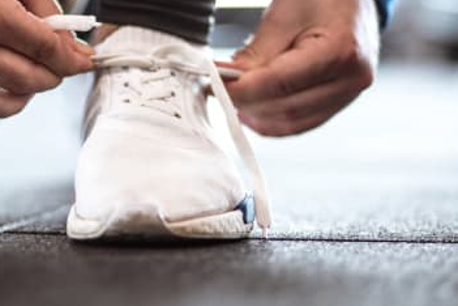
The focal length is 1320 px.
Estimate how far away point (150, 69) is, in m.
0.840
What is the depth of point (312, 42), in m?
0.865
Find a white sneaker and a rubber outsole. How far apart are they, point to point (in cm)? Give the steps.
White sneaker: pixel (161, 147), depth ≈ 78.7 cm
Rubber outsole: pixel (158, 226), depth ≈ 74.5 cm
Difference across the image ≈ 4.2 cm
Depth difference = 78.7 - 74.5 = 4.2 cm
Distance = sqrt(difference across the image^2 + depth difference^2) = sqrt(4.2^2 + 4.2^2) = 5.9 cm
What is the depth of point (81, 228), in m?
0.765
